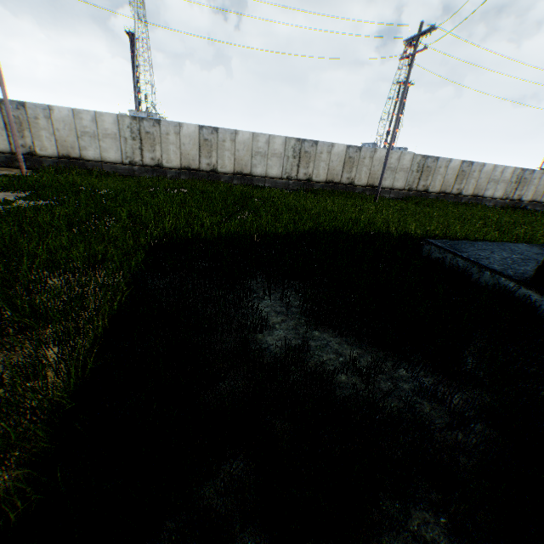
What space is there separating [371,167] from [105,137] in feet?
63.0

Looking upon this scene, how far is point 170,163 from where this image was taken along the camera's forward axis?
1878 centimetres

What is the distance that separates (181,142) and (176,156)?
3.30 feet

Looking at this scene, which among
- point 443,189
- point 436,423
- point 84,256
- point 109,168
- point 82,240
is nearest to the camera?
point 436,423

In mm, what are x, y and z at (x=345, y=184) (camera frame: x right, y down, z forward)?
(5998, -7107, 22188)

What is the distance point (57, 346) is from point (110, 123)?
1835cm

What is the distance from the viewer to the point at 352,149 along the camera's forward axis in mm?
21094

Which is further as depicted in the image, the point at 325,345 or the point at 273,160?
the point at 273,160

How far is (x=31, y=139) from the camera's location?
54.4ft

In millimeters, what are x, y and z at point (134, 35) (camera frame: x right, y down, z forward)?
(-34382, -59290, 68125)

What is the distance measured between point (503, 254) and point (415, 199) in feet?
52.5

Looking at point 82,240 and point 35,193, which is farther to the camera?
point 35,193

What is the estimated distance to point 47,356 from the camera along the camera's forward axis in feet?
11.7

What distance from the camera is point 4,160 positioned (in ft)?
54.7

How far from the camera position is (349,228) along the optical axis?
10523 mm

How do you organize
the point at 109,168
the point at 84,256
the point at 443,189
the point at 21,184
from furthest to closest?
the point at 443,189 > the point at 109,168 > the point at 21,184 > the point at 84,256

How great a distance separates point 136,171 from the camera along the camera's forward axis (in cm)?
1848

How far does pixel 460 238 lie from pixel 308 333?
968 cm

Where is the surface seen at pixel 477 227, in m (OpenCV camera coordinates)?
(10.22, -2.22, 13.54)

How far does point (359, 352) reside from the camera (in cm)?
435

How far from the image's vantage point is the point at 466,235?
11484mm

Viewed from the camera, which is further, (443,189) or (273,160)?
(443,189)

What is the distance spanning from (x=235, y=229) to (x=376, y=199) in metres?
13.0
